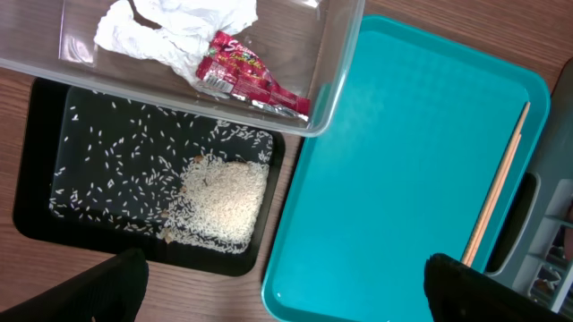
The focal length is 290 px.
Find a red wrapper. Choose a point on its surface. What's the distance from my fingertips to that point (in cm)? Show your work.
Where the fingertips would meet: at (284, 265), depth ≈ 9.5 cm
Red wrapper: at (234, 72), depth ≈ 32.4 cm
Forward = object depth − fingertip depth = 32.4 − 9.5 = 22.9 cm
Right of the fingertips ≈ -5.9 cm
Down from the fingertips ≈ -13.3 cm
Straight-line distance = √(forward² + right² + down²) = √(22.9² + (-5.9)² + (-13.3)²) = 27.1 cm
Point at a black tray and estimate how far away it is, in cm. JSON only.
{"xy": [40, 226], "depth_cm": 34.5}
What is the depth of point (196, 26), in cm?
29.9
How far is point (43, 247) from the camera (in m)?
0.357
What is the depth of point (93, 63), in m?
0.324
